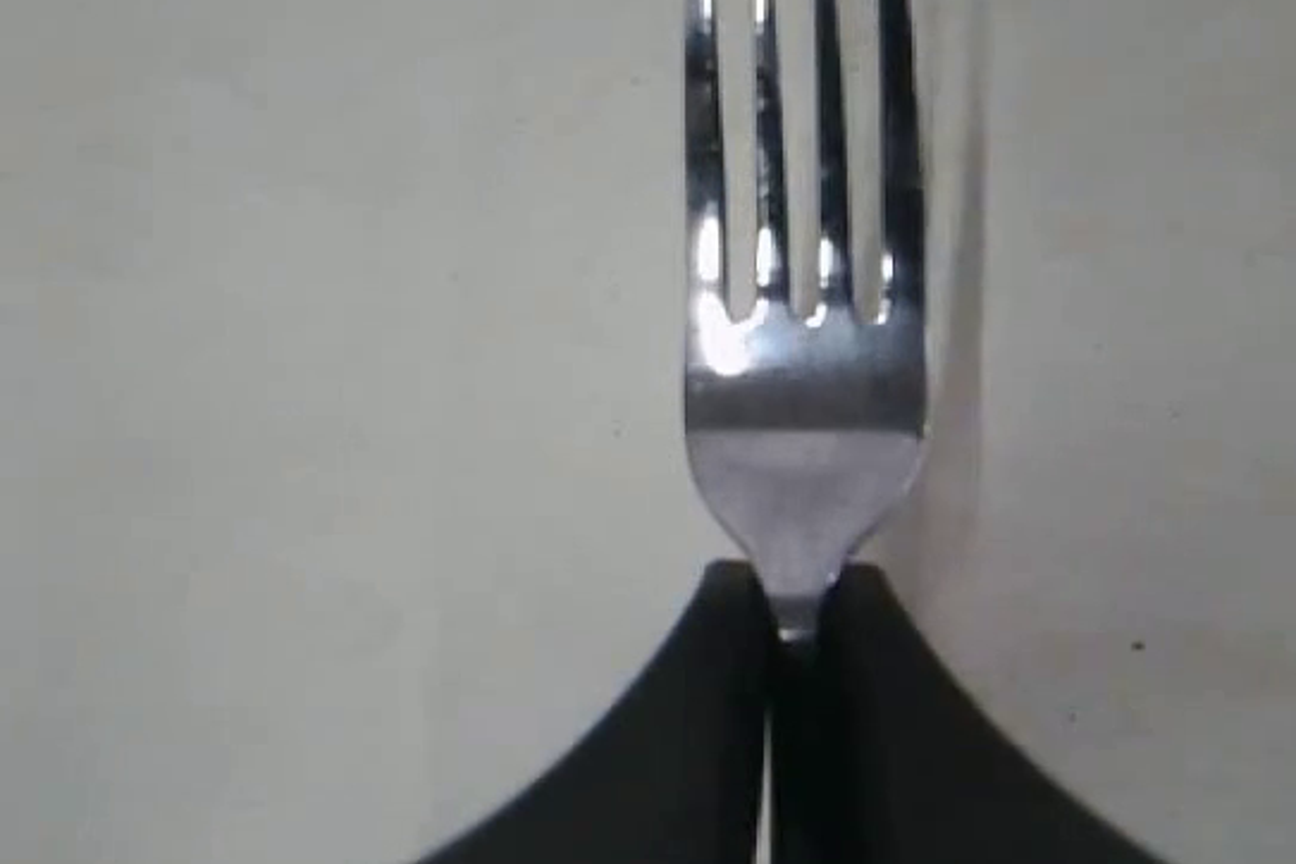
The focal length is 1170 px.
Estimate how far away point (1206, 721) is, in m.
0.15
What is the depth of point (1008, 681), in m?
0.16
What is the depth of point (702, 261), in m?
0.12
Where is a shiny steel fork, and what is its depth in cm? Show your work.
Pixel: (803, 406)
Edge pixels: (686, 405), (924, 405)
Size in the image = 924 - 686 = 238 px
Physical size ≈ 2.5 cm
Depth = focal length · physical size / size in the image = 1170 · 2.5 / 238 = 12.3 cm
